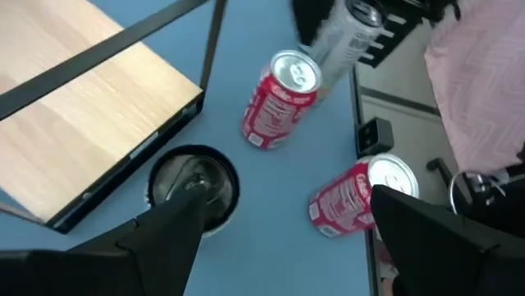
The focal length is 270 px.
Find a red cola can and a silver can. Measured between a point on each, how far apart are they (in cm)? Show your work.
Red cola can: pixel (285, 94), depth ≈ 26.0 cm
Silver can: pixel (353, 25), depth ≈ 28.8 cm
Difference in the image plane ≈ 11.1 cm
Depth difference = 28.8 − 26.0 = 2.8 cm
Straight-line distance = √(difference in the image plane² + depth difference²) = √(11.1² + 2.8²) = 11.4 cm
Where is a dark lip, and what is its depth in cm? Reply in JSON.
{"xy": [203, 150], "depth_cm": 16.5}
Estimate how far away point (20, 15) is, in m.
0.284
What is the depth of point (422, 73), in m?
1.940
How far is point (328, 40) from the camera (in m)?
0.320
